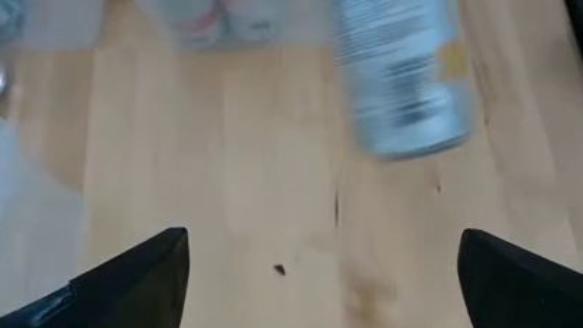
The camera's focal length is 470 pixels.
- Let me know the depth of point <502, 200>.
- Approximately 15.8 inches.
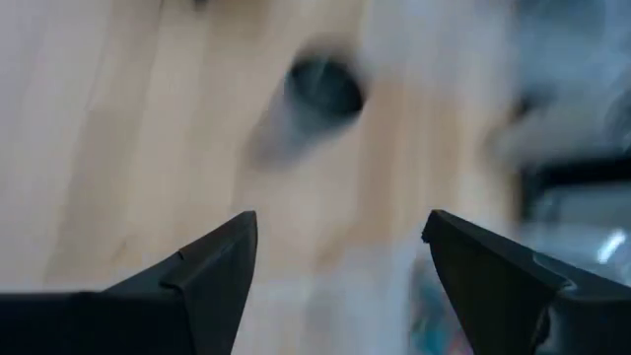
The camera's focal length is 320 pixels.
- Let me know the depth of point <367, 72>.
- Approximately 15.4 inches.
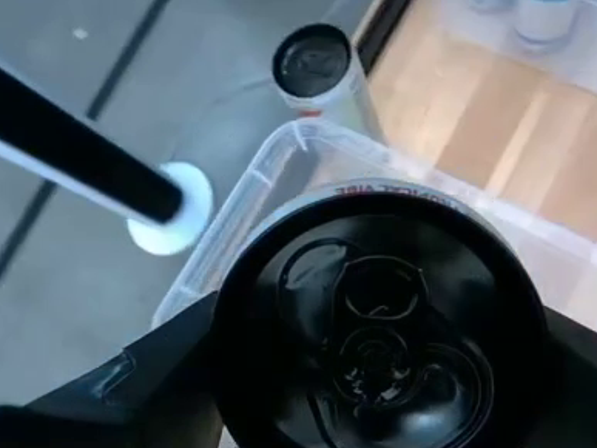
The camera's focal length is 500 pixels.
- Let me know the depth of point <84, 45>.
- Approximately 72.0 inches.
